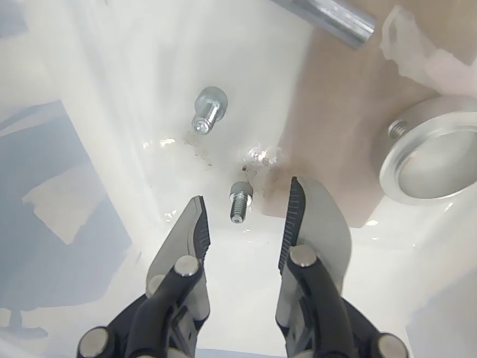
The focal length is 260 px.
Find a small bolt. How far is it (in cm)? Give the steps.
Location: (211, 102)
Edge pixels: (194, 130), (221, 90)
Span in pixels = √((221 - 194)² + (130 - 90)²) = 48 px
Real span ≈ 1.9 cm
Distance = focal length × real span / span in pixels = 260 × 1.9 / 48 = 10.3 cm
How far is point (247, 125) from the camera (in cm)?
11.4
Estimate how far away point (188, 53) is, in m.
0.094
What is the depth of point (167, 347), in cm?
6.5
